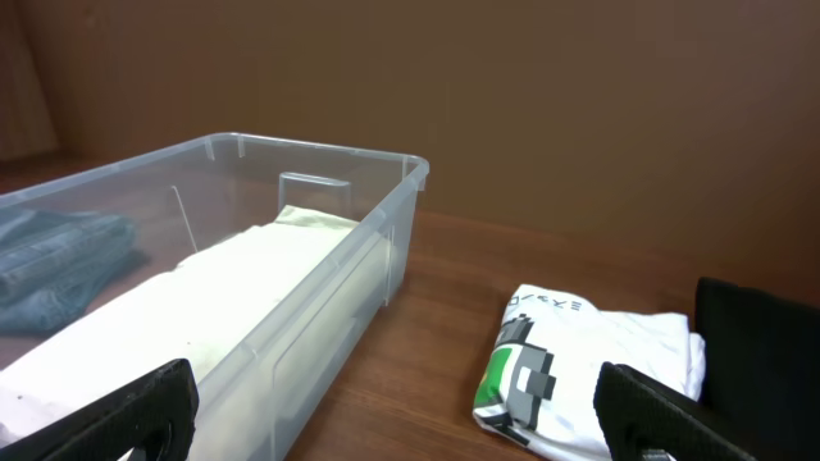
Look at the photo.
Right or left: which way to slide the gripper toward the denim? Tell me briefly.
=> Left, I think.
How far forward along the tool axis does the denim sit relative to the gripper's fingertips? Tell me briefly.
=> Around 9.1 inches forward.
